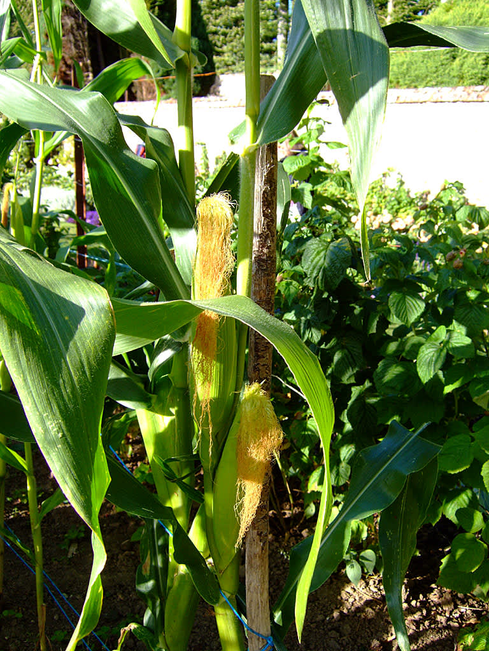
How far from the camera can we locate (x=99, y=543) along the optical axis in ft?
1.30

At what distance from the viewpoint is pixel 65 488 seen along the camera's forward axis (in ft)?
1.23

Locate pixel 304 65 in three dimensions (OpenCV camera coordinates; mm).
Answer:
(78, -340, 694)

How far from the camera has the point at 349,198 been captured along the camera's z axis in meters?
5.14

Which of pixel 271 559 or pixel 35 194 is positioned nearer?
pixel 35 194

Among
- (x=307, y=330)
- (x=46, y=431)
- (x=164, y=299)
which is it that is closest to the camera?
(x=46, y=431)

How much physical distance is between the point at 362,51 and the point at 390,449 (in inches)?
26.7

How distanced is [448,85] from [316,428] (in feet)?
31.1

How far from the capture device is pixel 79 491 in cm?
38

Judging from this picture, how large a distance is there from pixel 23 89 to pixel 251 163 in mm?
307

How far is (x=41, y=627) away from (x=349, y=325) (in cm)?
95

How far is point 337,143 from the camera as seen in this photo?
1.38 meters

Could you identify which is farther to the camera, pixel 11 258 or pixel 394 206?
pixel 394 206

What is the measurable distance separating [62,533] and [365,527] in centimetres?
92

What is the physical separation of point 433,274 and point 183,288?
0.79 metres

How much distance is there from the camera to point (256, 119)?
0.68m

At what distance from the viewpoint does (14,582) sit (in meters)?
1.43

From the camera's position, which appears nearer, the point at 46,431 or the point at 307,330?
the point at 46,431

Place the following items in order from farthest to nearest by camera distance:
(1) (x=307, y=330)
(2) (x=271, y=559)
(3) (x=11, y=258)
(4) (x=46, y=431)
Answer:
1. (2) (x=271, y=559)
2. (1) (x=307, y=330)
3. (3) (x=11, y=258)
4. (4) (x=46, y=431)

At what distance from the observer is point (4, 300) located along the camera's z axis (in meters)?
0.41

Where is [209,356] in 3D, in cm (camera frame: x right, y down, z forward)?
(-4, 4, 69)

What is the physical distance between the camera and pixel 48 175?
17.3 ft

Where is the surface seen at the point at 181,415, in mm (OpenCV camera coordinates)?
(-104, 150, 885)
